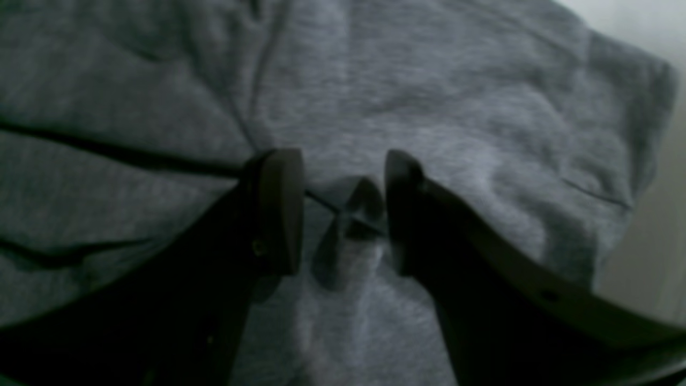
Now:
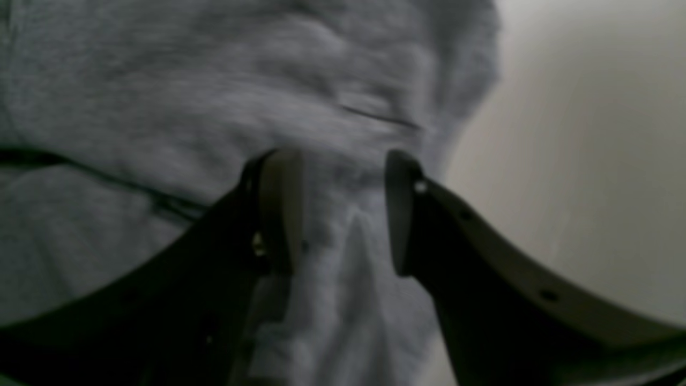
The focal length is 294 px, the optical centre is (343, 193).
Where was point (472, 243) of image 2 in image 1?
on the gripper
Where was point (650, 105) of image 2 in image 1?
[683, 188]
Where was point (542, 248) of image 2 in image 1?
hidden
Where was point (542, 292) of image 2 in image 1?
on the gripper
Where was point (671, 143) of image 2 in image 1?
out of view
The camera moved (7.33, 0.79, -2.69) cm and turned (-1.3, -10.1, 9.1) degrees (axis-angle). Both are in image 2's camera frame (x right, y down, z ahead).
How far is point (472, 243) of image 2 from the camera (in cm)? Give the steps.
Same point in image 1: it moves with the camera, so can't triangulate
Estimated depth ≈ 6.7 cm
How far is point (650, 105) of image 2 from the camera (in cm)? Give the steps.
Same point in image 1: (683, 188)
Lens distortion: too large to triangulate
Estimated depth ≈ 18.5 cm
